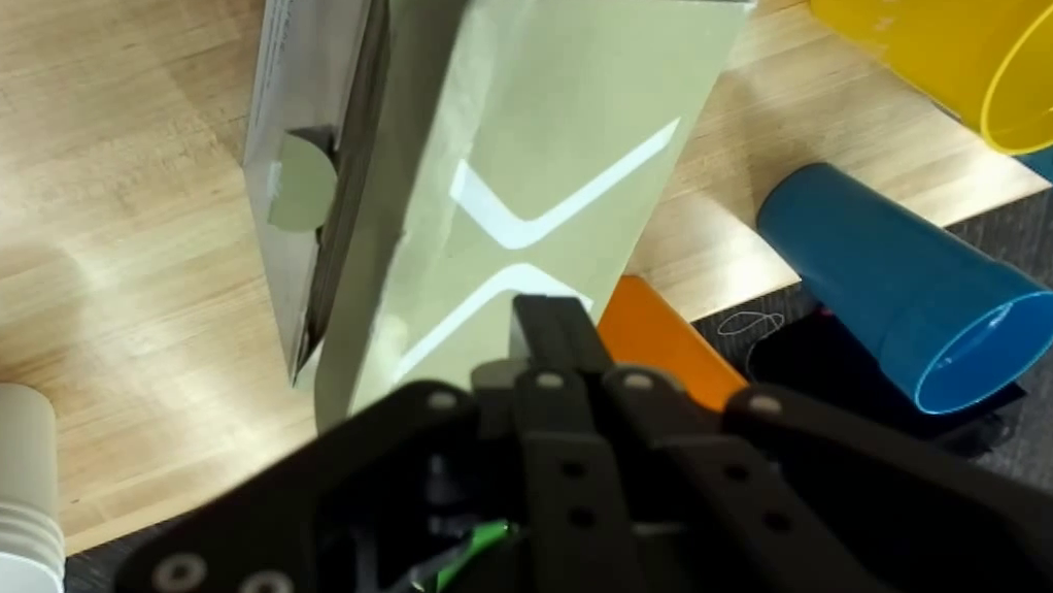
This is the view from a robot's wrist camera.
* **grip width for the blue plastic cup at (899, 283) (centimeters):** 7.9
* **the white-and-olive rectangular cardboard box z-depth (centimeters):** 19.7
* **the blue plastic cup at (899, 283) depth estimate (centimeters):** 41.5
